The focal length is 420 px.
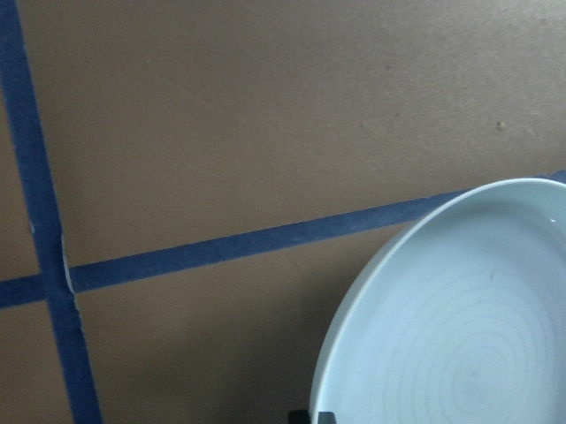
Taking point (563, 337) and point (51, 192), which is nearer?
point (51, 192)

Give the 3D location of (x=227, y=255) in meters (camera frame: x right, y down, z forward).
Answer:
(-0.023, 0.015, 0.176)

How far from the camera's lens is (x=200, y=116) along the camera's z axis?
0.170 m

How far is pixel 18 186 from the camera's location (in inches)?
6.07

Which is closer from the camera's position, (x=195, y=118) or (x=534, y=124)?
(x=195, y=118)

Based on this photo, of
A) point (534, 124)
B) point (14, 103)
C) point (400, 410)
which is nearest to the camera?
point (14, 103)

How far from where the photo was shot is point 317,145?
18.2cm

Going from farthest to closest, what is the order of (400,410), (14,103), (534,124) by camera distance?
(534,124) > (400,410) > (14,103)

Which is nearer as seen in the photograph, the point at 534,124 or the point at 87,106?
the point at 87,106

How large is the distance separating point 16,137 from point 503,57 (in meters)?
0.227

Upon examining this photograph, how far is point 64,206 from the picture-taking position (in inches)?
6.28

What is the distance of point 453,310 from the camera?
18.4 cm

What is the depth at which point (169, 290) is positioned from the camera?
172 mm

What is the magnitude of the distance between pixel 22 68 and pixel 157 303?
10.2cm

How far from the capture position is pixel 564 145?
0.229 metres

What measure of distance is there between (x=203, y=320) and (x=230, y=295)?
0.050 feet

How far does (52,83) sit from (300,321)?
139 mm

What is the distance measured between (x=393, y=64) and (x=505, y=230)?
91 millimetres

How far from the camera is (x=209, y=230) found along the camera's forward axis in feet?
0.561

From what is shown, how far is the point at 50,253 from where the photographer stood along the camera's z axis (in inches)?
6.25

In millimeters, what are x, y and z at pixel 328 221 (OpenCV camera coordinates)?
(21, 1, 188)

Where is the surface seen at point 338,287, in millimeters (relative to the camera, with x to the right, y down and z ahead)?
(26, 31, 194)

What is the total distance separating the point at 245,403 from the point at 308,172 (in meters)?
0.106
